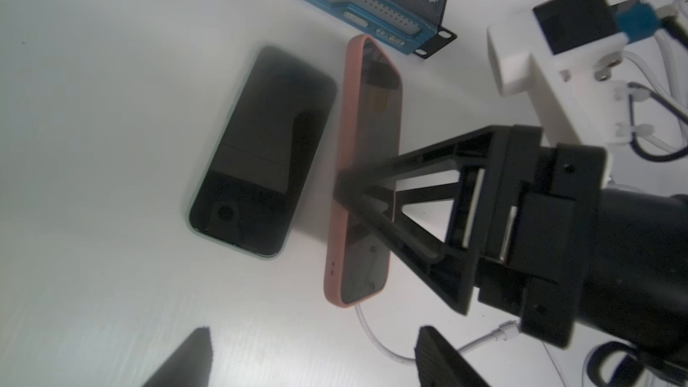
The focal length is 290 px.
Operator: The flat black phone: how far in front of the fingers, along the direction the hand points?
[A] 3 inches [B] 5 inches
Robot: B
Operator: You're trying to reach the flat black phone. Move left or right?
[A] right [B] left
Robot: B
